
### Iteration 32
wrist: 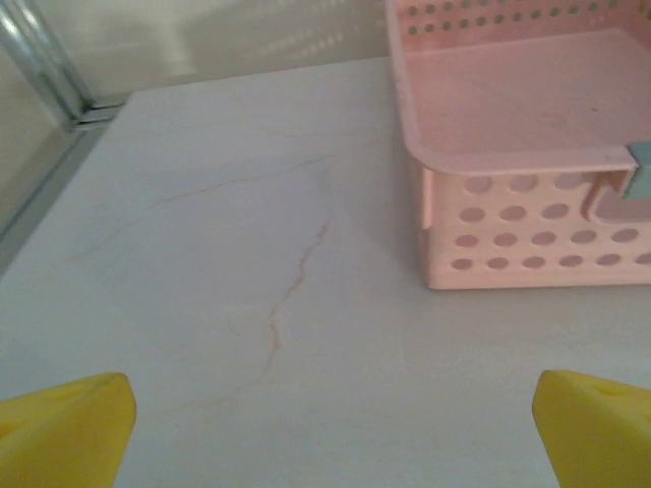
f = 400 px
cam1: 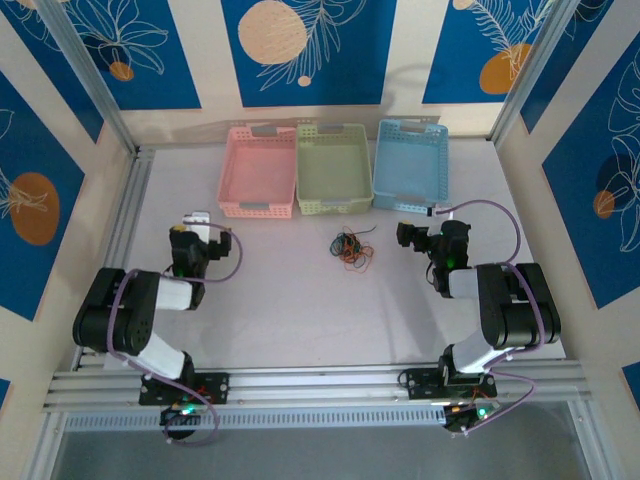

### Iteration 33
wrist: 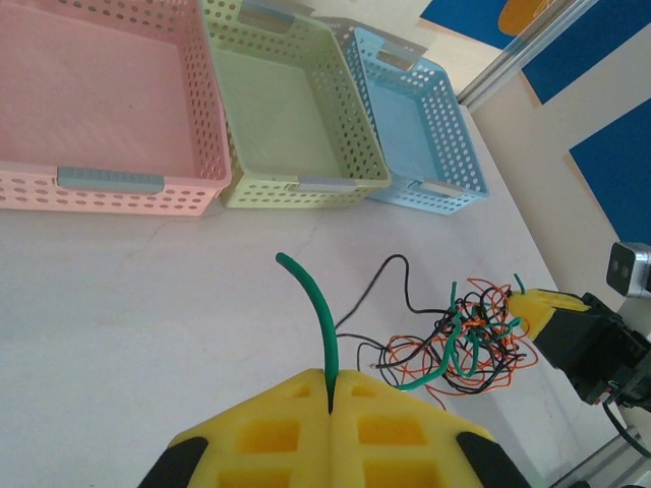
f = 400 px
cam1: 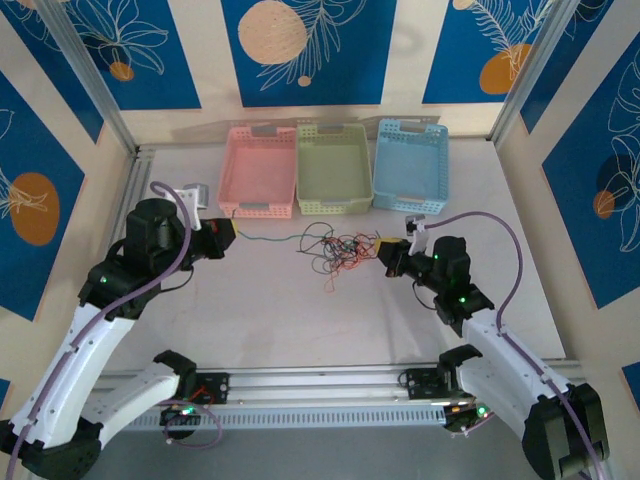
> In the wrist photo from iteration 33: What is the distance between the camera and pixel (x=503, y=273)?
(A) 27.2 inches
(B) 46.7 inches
A
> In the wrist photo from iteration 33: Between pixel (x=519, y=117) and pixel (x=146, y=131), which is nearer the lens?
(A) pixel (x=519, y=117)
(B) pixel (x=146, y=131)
B
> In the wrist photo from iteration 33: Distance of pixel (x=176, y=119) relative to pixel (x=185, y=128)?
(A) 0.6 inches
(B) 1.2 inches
A
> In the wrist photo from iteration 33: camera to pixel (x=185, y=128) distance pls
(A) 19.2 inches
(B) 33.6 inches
A
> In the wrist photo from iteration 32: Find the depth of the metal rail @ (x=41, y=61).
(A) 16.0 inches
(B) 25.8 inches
A
